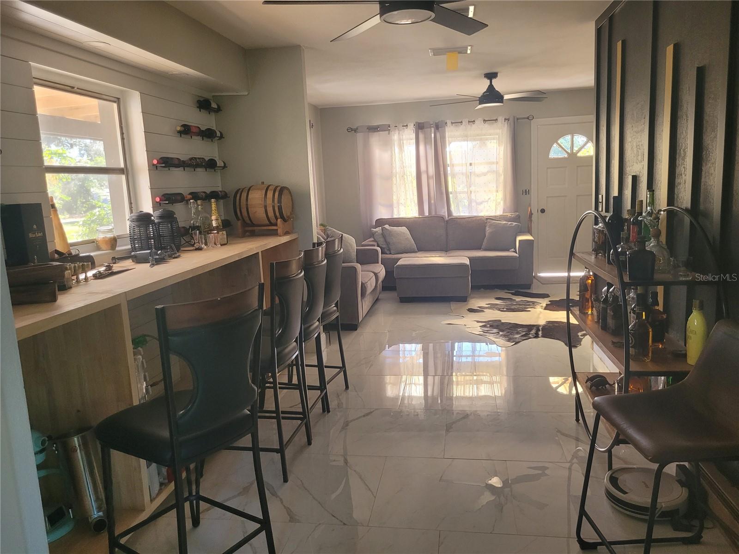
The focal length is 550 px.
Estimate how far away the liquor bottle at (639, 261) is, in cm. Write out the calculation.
Edges: (641, 239), (641, 282)
True size ≈ 17.7 cm
Size in pixels = 282 - 239 = 43 px
Distance from the camera = focal length × true size / size in pixels = 550 × 17.7 / 43 = 226.4 cm
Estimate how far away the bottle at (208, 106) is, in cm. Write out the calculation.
Edges: (196, 102), (221, 109)
True size ≈ 20.0 cm
Size in pixels = √((221 - 196)² + (109 - 102)²) = 26 px
Distance from the camera = focal length × true size / size in pixels = 550 × 20.0 / 26 = 423.1 cm
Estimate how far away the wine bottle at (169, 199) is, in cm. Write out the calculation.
Edges: (154, 199), (188, 197)
True size ≈ 22.9 cm
Size in pixels = √((188 - 154)² + (199 - 197)²) = 34 px
Distance from the camera = focal length × true size / size in pixels = 550 × 22.9 / 34 = 370.4 cm
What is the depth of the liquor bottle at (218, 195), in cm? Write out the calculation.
Edges: (208, 196), (229, 195)
True size ≈ 16.1 cm
Size in pixels = √((229 - 208)² + (196 - 195)²) = 21 px
Distance from the camera = focal length × true size / size in pixels = 550 × 16.1 / 21 = 421.7 cm
